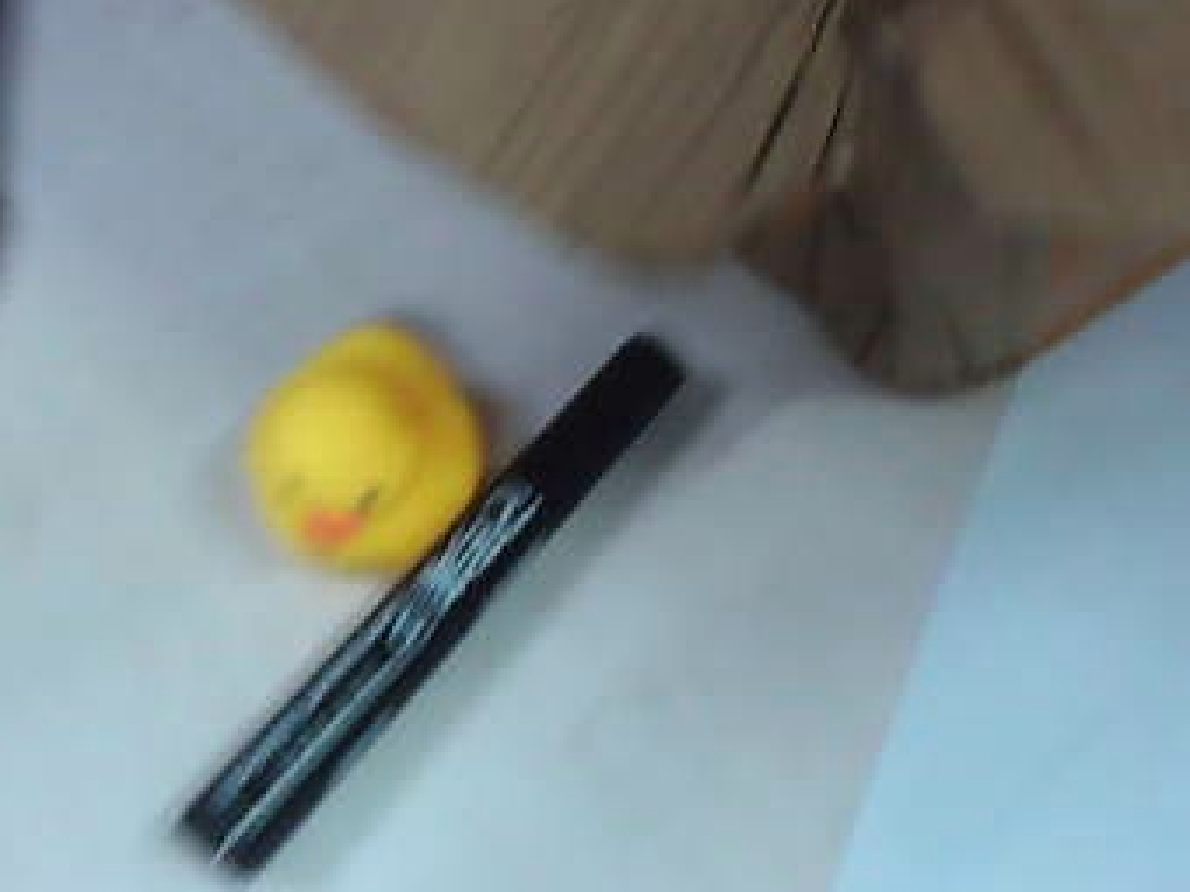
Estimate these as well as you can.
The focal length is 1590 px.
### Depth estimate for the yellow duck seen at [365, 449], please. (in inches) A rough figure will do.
The camera is 11in from the yellow duck seen at [365, 449].

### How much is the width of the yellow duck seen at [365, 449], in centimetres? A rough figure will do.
About 5cm, judging by the image.

